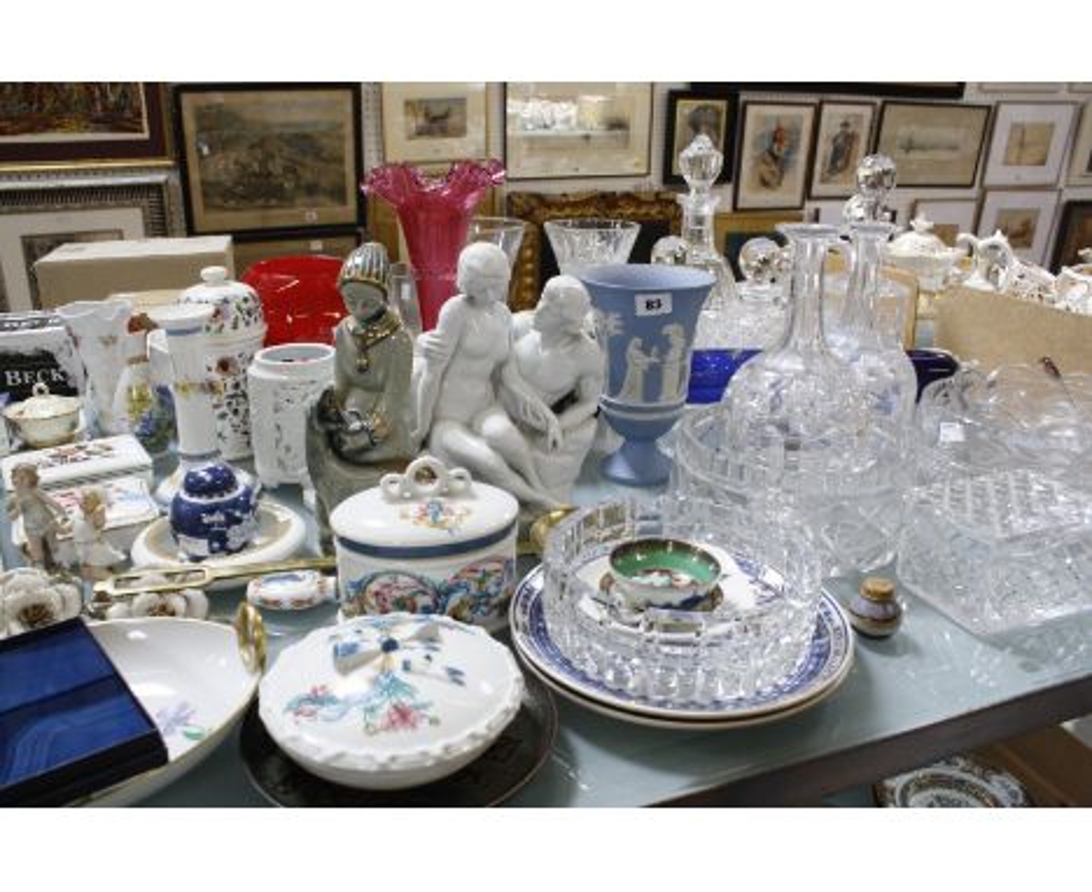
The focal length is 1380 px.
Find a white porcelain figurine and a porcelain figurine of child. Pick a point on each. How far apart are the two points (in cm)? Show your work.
White porcelain figurine: pixel (477, 381), depth ≈ 133.4 cm
Porcelain figurine of child: pixel (362, 391), depth ≈ 130.8 cm
Offset across the image ≈ 10.7 cm
Depth offset = 133.4 - 130.8 = 2.6 cm
Total distance = √(offset across the image² + depth offset²) = √(10.7² + 2.6²) = 11.0 cm
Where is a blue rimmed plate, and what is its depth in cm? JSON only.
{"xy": [684, 715], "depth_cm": 106.3}
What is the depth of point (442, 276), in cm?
161.0
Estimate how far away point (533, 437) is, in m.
1.364
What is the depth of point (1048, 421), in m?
1.487
